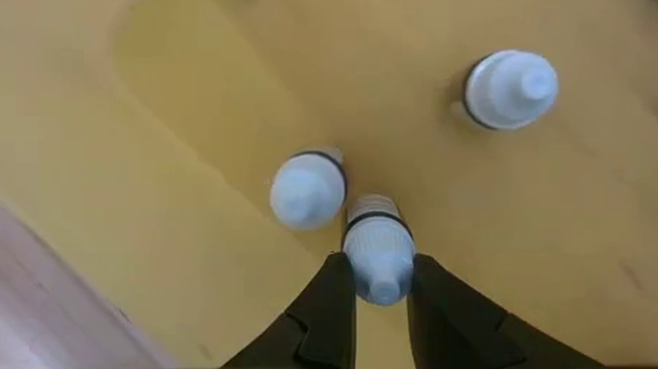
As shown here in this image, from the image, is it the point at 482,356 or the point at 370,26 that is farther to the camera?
the point at 370,26

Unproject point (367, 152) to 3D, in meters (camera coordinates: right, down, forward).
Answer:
(0.012, -0.010, 0.142)

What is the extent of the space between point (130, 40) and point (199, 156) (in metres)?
0.041

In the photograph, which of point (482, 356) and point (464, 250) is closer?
point (482, 356)

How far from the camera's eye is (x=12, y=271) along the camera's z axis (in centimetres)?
15.9

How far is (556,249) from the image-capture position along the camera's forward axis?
14.1cm

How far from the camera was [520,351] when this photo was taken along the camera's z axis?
6.2 centimetres

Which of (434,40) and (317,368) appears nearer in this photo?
(317,368)

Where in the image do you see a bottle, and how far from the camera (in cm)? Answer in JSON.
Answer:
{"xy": [309, 190], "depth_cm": 10.1}

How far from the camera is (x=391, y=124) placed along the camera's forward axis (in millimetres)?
140

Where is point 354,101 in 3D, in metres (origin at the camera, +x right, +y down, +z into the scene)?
(0.008, -0.025, 0.140)

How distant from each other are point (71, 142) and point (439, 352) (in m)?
0.132

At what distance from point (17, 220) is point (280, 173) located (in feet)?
0.352

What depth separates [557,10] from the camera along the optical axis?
13.1 centimetres

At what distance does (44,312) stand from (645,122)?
204 mm

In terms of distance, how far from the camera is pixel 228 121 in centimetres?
14.4

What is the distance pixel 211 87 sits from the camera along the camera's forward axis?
143 mm

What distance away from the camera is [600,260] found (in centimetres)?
14.0
